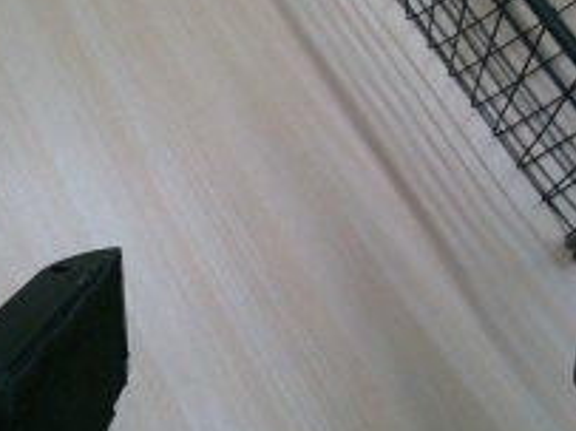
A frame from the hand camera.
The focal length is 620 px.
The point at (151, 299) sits 21.1 centimetres from the camera.
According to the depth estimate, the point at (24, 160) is 23.0 centimetres from the camera.
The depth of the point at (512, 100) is 20.9 centimetres.
